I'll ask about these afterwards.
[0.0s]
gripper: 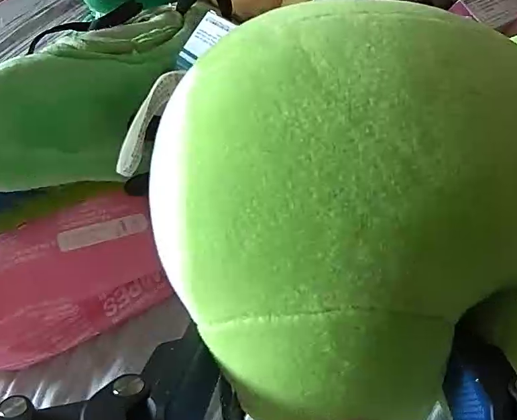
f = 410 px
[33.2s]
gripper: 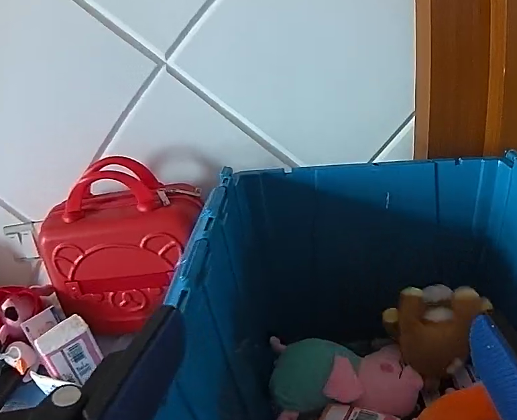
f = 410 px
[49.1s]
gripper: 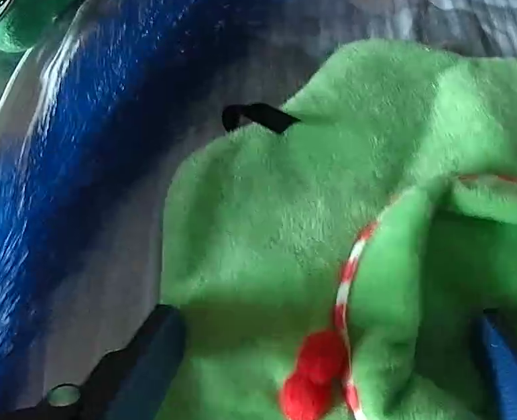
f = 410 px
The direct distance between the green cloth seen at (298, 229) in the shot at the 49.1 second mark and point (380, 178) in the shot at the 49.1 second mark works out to 1.2 in.
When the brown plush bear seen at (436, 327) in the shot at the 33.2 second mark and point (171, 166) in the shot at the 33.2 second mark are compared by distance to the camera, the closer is the brown plush bear seen at (436, 327) in the shot at the 33.2 second mark.
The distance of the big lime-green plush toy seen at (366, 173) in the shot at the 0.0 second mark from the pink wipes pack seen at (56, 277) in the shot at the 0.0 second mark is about 5.5 in.
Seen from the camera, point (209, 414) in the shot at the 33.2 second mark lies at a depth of 11.3 in.
